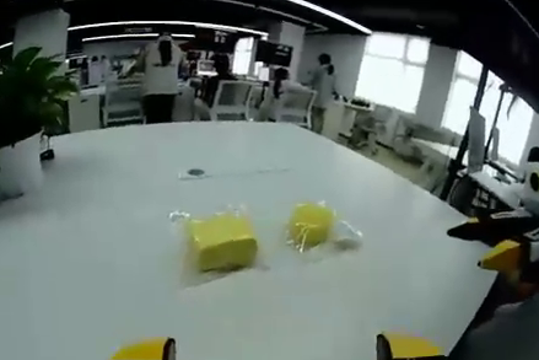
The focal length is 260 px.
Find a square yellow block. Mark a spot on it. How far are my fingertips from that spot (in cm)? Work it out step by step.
Where the fingertips would meet: at (272, 319), depth ≈ 12.4 cm
Square yellow block: at (221, 240), depth ≈ 33.2 cm
Forward = object depth - fingertip depth = 33.2 - 12.4 = 20.8 cm
Right of the fingertips ≈ -7.0 cm
Down from the fingertips ≈ -2.3 cm
Straight-line distance = sqrt(forward^2 + right^2 + down^2) = sqrt(20.8^2 + (-7.0)^2 + (-2.3)^2) = 22.1 cm
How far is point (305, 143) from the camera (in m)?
1.007
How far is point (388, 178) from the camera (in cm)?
81.9
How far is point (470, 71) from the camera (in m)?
3.160
